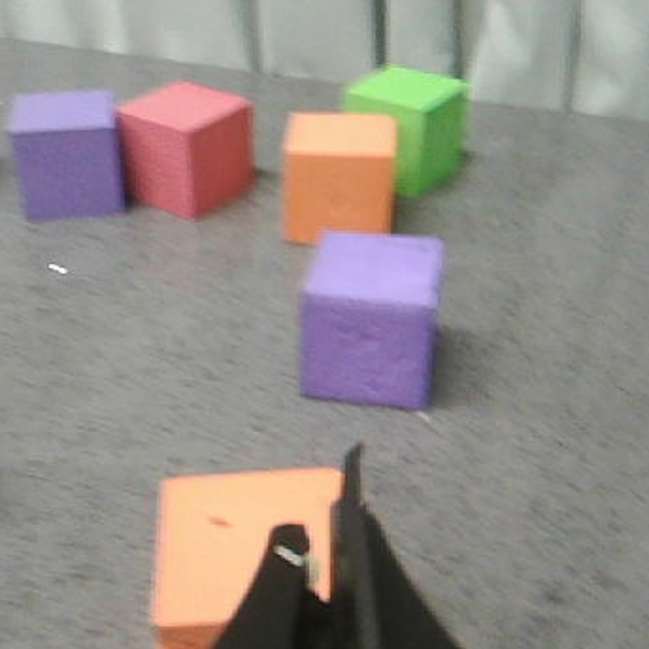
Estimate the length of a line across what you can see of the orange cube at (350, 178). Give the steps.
Real size ≈ 6.2 cm
Edges: (283, 178), (393, 178)
Size in the image = 393 - 283 = 110 px
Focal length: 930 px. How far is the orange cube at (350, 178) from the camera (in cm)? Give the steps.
Depth = focal length * real size / size in the image = 930 * 6.2 / 110 = 52.4 cm
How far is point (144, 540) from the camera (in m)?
0.364
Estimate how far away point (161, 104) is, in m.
0.578
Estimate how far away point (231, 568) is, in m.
0.276
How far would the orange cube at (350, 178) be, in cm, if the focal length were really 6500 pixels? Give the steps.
Depth = focal length * real size / size in the image = 6500 * 6.2 / 110 = 366.4 cm
